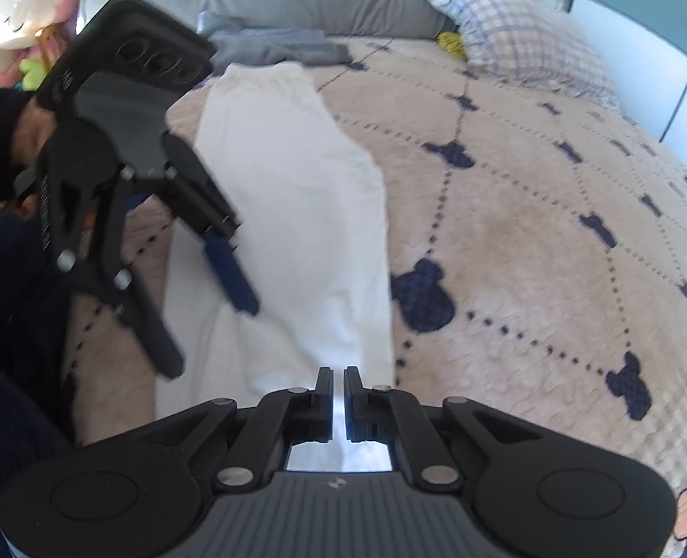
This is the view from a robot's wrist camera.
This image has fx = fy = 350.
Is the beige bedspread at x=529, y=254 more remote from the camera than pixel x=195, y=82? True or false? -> True.
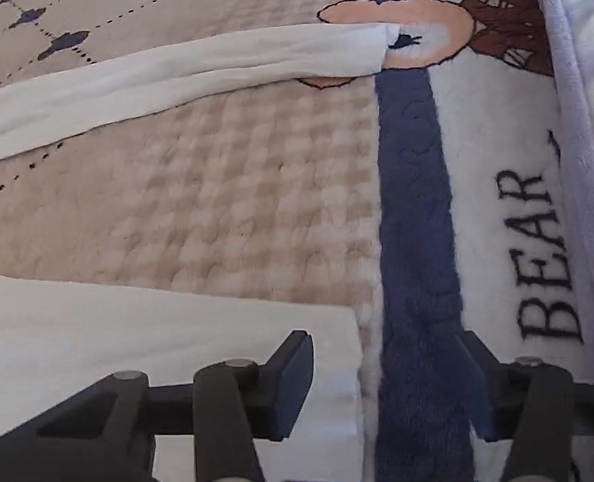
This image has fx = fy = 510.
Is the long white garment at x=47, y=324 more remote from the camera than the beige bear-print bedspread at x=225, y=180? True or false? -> False.
